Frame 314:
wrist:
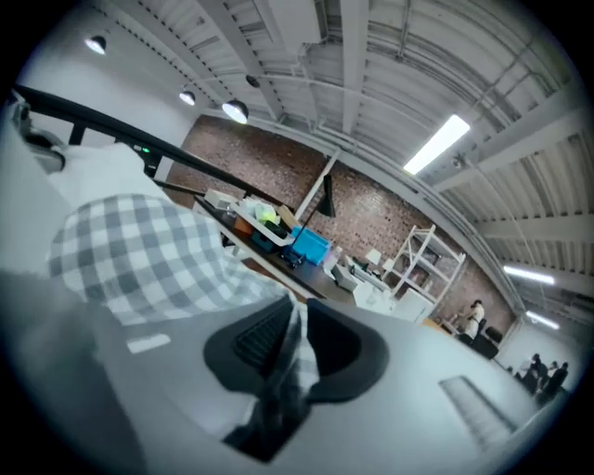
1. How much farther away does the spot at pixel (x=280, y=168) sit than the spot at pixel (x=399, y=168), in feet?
3.0
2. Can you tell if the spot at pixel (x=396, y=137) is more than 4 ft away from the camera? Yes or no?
Yes
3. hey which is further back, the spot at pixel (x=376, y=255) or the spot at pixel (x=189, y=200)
spot at pixel (x=189, y=200)
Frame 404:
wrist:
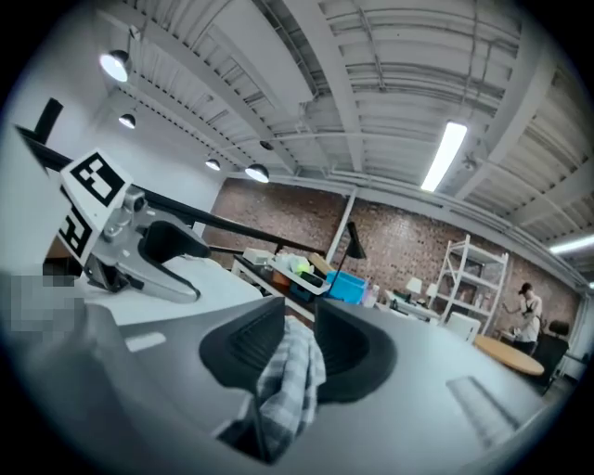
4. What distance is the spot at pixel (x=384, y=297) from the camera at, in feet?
7.1
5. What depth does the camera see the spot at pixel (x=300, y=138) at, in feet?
8.6
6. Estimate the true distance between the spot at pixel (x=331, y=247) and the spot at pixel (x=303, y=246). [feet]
3.1
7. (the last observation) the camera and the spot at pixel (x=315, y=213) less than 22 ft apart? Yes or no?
Yes
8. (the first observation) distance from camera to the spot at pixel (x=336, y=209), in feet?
8.9
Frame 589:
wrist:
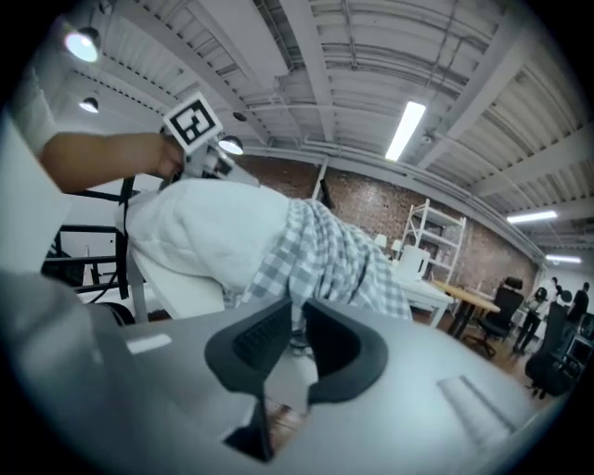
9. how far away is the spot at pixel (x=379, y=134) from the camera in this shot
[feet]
7.0
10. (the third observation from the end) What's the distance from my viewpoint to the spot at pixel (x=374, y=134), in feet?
6.8
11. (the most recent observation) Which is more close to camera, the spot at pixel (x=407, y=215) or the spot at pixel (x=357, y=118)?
spot at pixel (x=357, y=118)
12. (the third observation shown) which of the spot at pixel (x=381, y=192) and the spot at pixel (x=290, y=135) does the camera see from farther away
spot at pixel (x=290, y=135)
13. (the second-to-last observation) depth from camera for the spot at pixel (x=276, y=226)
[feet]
12.1
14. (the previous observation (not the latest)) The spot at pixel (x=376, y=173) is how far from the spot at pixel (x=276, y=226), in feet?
8.9
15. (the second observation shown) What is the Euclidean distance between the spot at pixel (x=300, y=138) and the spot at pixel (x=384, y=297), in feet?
11.6
